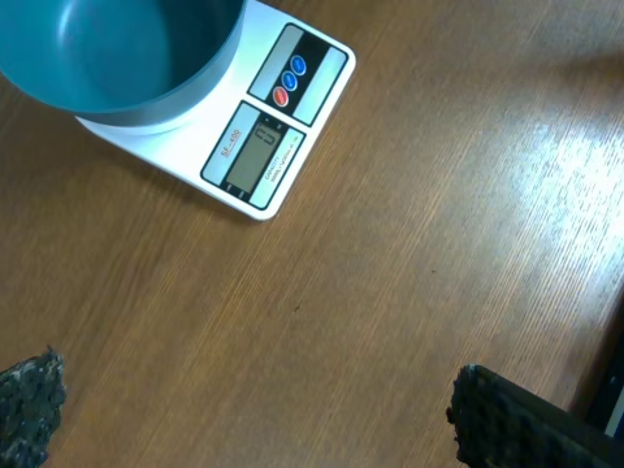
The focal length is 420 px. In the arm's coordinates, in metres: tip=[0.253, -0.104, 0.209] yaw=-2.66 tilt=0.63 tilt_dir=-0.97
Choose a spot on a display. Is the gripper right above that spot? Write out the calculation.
Display: at (261, 143)
Going straight down, the gripper lands at: (288, 332)
Error right in the image ≈ -0.020 m
Error up in the image ≈ 0.139 m
Image right, in the arm's axes = (cos(yaw), sin(yaw)) = (cos(-2.66), sin(-2.66)) = (-0.886, -0.463)
Image up, in the arm's axes = (-sin(yaw), cos(yaw)) = (0.463, -0.886)
Move = error right × image right + error up × image up = -0.020 × (-0.886, -0.463) + 0.139 × (0.463, -0.886) = (0.082, -0.114) m
Goal = tip + move = (0.253, -0.104) + (0.082, -0.114) = (0.335, -0.218) m
Distance to move = √(0.082² + (-0.114)²) = 0.140 m
Lined up (within 0.02 m)? 0.140 ≥ 0.02, so no
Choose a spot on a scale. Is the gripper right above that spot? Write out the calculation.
Scale: at (233, 147)
Going straight down, the gripper lands at: (288, 332)
Error right in the image ≈ -0.041 m
Error up in the image ≈ 0.135 m
Image right, in the arm's axes = (cos(yaw), sin(yaw)) = (cos(-2.66), sin(-2.66)) = (-0.886, -0.463)
Image up, in the arm's axes = (-sin(yaw), cos(yaw)) = (0.463, -0.886)
Move = error right × image right + error up × image up = -0.041 × (-0.886, -0.463) + 0.135 × (0.463, -0.886) = (0.099, -0.101) m
Goal = tip + move = (0.253, -0.104) + (0.099, -0.101) = (0.352, -0.205) m
Distance to move = √(0.099² + (-0.101)²) = 0.141 m
Lined up (within 0.02 m)? 0.141 ≥ 0.02, so no
